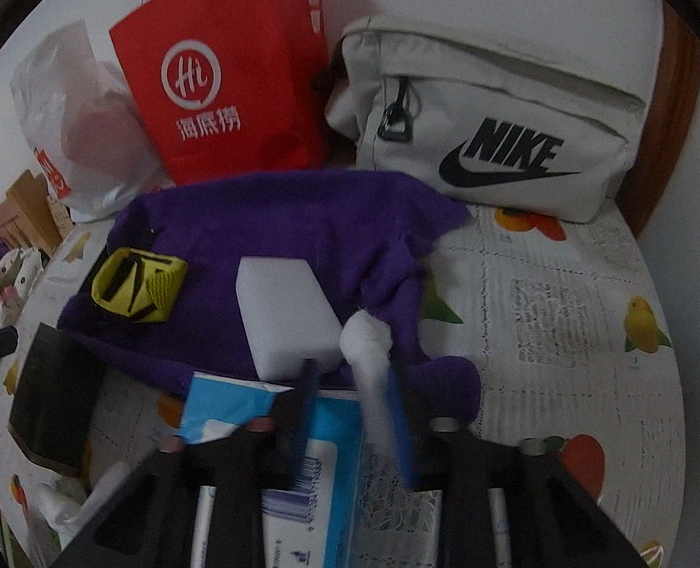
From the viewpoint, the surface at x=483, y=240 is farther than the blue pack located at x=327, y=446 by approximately 14.0 centimeters.
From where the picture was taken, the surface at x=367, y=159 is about 28.0 centimeters away.
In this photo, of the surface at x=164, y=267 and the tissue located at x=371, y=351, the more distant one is the surface at x=164, y=267.
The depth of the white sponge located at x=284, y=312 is 16.1 centimeters.
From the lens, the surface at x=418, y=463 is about 6.1 centimeters away.
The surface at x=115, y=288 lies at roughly 22.7 centimeters from the camera.
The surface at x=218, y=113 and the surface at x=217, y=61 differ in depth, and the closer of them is the surface at x=217, y=61.
